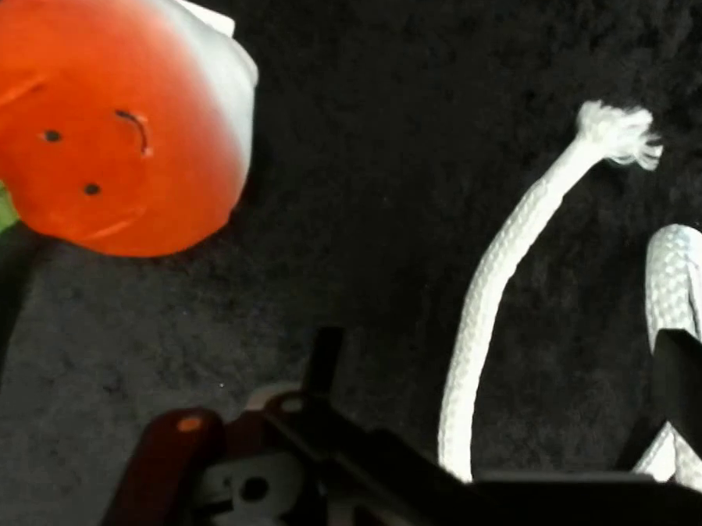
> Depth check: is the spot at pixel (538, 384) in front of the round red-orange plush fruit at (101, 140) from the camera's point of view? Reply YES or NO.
NO
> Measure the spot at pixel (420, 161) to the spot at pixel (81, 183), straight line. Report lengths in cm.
~12.5 cm
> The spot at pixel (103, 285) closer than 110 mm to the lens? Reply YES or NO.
NO
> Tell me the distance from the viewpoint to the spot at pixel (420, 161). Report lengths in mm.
The spot at pixel (420, 161) sits about 228 mm away.
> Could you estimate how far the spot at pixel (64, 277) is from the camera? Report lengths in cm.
Close to 22.1 cm.
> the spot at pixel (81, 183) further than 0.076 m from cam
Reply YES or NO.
YES
